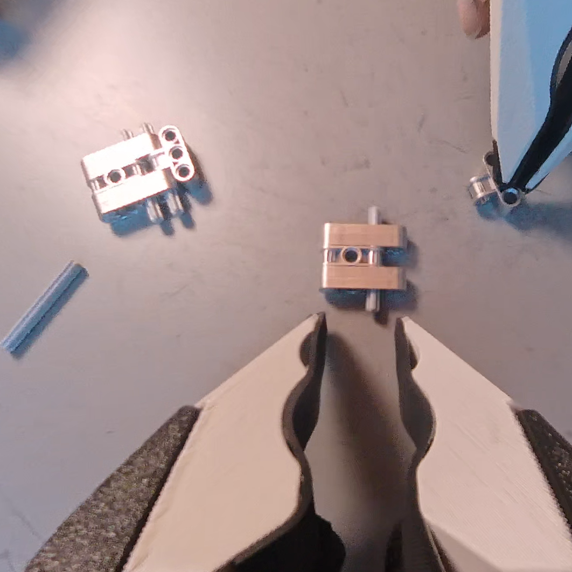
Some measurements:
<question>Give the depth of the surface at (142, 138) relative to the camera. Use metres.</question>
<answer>0.189 m</answer>
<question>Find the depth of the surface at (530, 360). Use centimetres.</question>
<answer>13.8 cm</answer>
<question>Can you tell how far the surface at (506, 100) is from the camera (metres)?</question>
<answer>0.136 m</answer>
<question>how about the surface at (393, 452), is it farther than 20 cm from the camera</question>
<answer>no</answer>
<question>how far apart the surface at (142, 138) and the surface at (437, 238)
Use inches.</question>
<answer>4.6 in</answer>
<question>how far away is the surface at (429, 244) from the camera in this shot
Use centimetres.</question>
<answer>16.0 cm</answer>
